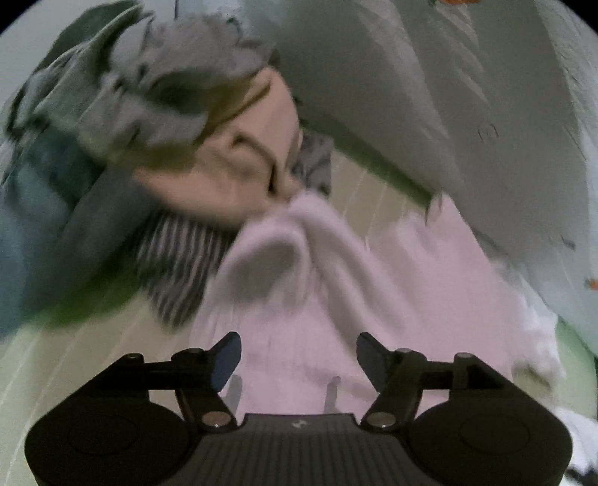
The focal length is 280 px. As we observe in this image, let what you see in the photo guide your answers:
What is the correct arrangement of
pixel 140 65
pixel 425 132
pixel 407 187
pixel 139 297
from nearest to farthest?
pixel 140 65, pixel 139 297, pixel 425 132, pixel 407 187

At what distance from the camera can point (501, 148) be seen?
0.258 metres

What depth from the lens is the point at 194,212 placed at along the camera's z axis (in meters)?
0.182

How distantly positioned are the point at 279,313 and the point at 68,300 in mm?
183

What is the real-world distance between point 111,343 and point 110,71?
0.207m

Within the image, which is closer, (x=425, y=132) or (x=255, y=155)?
(x=255, y=155)

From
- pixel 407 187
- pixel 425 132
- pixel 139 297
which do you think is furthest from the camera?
pixel 407 187

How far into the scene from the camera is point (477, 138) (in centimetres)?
27.0

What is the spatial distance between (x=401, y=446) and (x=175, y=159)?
8.03 inches

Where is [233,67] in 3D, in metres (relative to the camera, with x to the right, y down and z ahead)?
(-0.056, -0.161, 0.179)

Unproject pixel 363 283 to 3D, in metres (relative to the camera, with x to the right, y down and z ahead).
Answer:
(0.052, 0.017, 0.227)

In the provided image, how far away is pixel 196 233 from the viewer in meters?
0.195

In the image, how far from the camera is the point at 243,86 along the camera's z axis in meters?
0.191

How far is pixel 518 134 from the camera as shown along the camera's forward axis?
227 millimetres

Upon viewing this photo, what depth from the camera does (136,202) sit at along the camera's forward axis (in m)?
0.165

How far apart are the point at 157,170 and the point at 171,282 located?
8.3 centimetres

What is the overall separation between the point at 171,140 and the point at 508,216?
0.426 metres

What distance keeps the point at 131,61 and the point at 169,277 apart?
6.67 inches

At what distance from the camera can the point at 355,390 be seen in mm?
193

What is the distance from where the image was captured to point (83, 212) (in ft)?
0.445

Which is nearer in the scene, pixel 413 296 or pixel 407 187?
pixel 413 296

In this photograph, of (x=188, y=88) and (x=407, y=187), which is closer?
(x=188, y=88)

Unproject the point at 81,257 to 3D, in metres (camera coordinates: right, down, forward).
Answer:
(-0.155, -0.005, 0.148)
